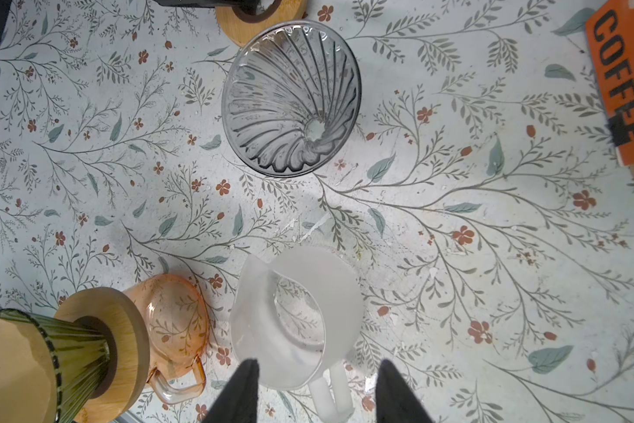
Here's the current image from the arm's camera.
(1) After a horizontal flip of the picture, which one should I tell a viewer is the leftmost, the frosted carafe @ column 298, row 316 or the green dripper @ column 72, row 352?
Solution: the frosted carafe
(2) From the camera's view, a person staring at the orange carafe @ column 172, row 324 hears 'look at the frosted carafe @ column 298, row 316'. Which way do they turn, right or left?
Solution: right
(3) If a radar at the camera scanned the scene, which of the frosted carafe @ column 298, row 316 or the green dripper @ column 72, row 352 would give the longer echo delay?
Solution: the frosted carafe
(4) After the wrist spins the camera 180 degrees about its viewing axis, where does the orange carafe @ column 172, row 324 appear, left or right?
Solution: right
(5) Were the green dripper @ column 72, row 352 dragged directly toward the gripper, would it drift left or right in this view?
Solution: right
